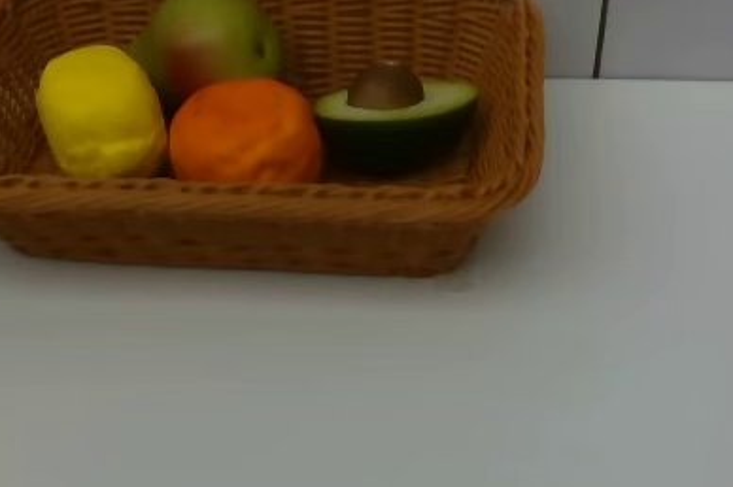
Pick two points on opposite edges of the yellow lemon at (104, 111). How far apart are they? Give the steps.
Real span ≈ 5.9 cm
Opposite edges: (38, 111), (161, 111)
Apparent span = 161 − 38 = 123 px
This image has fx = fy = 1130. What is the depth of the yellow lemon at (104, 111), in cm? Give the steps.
Distance from the camera = focal length × real span ÷ apparent span = 1130 × 5.9 ÷ 123 = 54.2 cm
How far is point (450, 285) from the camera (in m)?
0.56
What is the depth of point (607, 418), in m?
0.50
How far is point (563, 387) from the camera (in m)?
0.51
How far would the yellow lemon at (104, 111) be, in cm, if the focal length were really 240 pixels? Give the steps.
Distance from the camera = focal length × real span ÷ apparent span = 240 × 5.9 ÷ 123 = 11.5 cm
